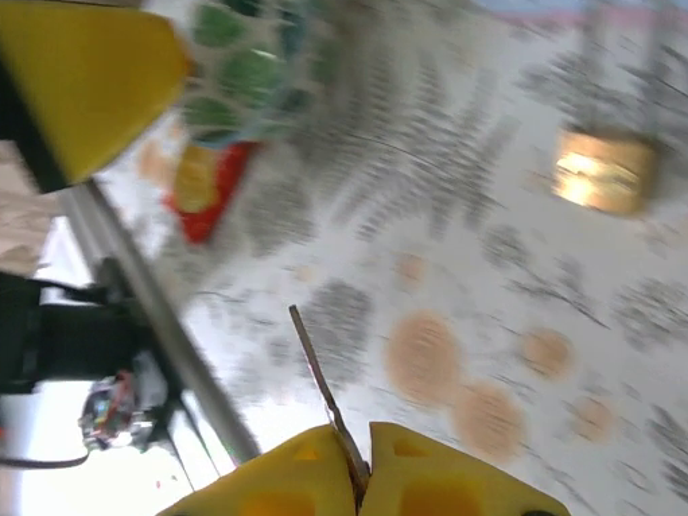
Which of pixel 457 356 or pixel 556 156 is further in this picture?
pixel 457 356

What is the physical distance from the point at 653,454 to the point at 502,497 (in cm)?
13.0

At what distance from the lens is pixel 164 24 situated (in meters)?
0.14

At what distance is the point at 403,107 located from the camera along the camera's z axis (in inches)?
10.37

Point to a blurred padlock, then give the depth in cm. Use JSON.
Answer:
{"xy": [603, 170], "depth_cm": 16.9}

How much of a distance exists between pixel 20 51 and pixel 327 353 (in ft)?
0.62

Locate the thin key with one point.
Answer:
[322, 388]

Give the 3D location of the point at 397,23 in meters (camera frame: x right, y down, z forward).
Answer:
(0.028, -0.123, 0.274)

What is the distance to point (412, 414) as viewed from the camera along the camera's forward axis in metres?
0.23

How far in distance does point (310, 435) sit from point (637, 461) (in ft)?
0.44

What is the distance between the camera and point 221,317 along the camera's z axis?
0.36 metres

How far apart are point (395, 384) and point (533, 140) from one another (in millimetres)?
122

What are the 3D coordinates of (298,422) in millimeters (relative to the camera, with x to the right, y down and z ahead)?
(-25, 89, 287)

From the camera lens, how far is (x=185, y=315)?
395 millimetres

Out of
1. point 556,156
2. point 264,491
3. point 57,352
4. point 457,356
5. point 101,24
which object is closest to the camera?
point 264,491

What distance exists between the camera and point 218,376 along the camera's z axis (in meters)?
0.35

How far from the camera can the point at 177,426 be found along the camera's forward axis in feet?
1.25

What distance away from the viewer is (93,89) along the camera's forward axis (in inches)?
6.10

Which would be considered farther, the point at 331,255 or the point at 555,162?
the point at 331,255
